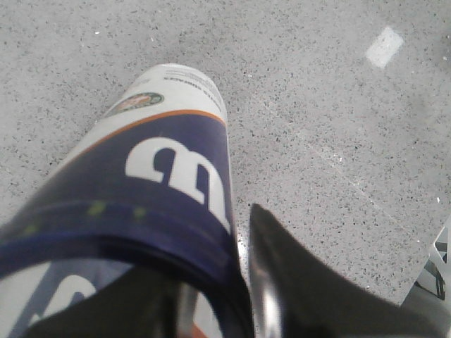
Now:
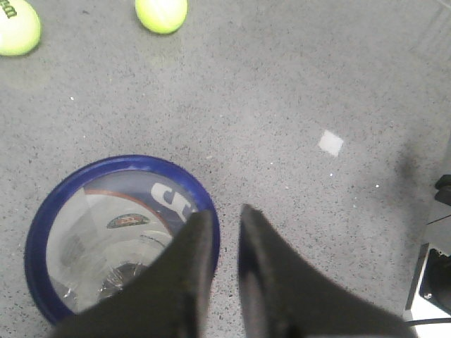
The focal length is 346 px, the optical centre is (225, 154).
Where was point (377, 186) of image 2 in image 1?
out of view
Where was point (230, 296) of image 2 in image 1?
[291, 121]
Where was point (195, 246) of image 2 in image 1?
on the gripper
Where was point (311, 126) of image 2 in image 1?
out of view
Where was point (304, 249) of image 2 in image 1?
[380, 91]
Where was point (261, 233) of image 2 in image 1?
on the gripper
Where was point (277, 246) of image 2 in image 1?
on the gripper
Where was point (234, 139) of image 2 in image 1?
out of view
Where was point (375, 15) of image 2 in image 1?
out of view
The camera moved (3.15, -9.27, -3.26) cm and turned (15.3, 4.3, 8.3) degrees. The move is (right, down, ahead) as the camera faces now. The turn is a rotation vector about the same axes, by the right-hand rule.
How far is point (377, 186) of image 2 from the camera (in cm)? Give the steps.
In image 1: out of view, so can't triangulate
Depth ≈ 45.1 cm
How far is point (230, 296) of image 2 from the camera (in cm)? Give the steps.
In image 1: (291, 121)
Lens distortion: small
Corrected for the turn = (291, 121) rotated by (-15.3, -4.3, -8.3) degrees = (266, 206)
Parallax in y = 206 - 296 = -90 px
Pixels from centre = 206 - 154 = 52 px
Depth = (focal length × move down - pixels from centre × move ahead) / parallax = (346 × (-9.27) - 52 × (-3.26)) / (-90) = (-3207.42 - (-169.52)) / (-90) = -3037.9 / (-90) = 33.8 cm
